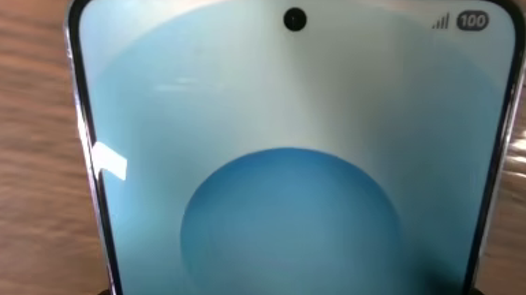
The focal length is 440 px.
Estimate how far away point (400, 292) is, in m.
0.08
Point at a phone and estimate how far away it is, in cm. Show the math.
Location: (295, 104)
Edge pixels: (92, 187), (495, 187)
Apparent span = 495 - 92 = 403 px
Physical span ≈ 6.6 cm
Distance from the camera = focal length * physical span / apparent span = 440 * 6.6 / 403 = 7.2 cm
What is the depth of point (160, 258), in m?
0.08
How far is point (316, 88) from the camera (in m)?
0.07
